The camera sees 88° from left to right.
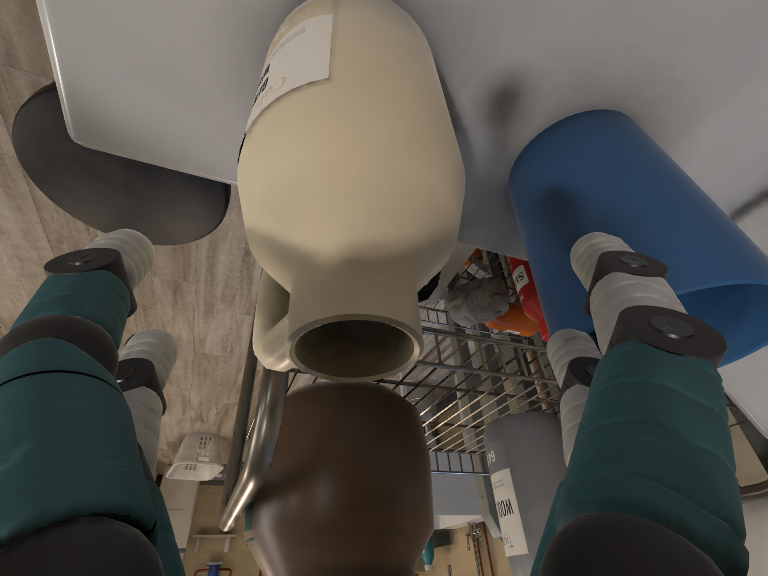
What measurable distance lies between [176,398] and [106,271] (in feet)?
10.365

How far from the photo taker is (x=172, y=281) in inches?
70.61

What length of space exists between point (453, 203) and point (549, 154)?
0.151 m

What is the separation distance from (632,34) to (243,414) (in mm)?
576

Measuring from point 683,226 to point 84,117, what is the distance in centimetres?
34.3

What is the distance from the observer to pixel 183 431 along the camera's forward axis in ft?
11.026

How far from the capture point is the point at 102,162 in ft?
1.986

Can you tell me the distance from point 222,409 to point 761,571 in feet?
10.206

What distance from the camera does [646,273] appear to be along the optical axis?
0.098 metres

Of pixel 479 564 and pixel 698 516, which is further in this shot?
pixel 479 564

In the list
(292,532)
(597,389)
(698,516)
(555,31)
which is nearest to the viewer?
(698,516)

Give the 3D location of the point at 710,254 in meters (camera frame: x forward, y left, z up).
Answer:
(0.175, -0.144, 0.015)

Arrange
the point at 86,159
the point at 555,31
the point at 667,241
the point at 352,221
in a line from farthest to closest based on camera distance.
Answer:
1. the point at 86,159
2. the point at 555,31
3. the point at 667,241
4. the point at 352,221

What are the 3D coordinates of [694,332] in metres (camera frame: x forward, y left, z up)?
(0.074, -0.058, -0.008)

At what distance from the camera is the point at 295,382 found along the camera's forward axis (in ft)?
8.878

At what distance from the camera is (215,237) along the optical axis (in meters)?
1.591

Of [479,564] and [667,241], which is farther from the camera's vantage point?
[479,564]

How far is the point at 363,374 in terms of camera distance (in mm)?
142

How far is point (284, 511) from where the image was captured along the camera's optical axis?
32.5 centimetres

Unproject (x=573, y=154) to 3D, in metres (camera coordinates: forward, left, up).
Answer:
(0.243, -0.116, 0.082)

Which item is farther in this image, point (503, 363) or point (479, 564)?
point (479, 564)

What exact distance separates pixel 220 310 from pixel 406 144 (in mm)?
2043

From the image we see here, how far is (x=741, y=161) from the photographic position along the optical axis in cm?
30.1
